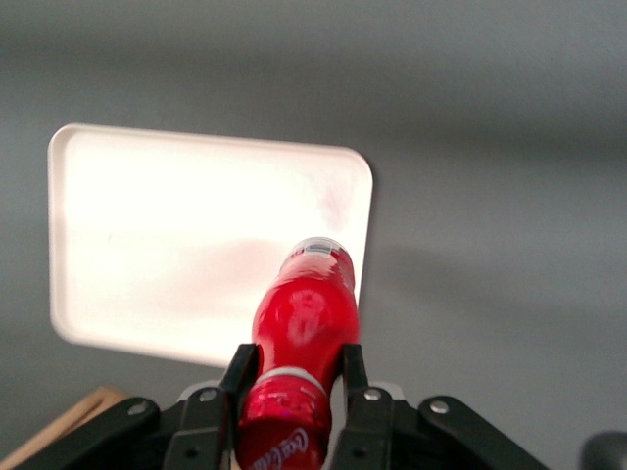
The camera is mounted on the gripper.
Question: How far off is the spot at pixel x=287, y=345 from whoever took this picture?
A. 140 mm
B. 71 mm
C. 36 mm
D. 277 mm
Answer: A

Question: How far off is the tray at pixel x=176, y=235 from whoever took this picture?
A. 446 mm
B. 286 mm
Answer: A

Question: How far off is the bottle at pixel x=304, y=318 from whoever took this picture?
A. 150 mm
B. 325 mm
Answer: A

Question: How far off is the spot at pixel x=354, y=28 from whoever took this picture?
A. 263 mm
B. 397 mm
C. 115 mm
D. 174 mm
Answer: B

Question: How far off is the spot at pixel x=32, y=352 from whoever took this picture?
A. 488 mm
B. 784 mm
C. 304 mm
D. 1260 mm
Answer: A

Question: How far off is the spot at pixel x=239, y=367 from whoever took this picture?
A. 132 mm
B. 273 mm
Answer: A

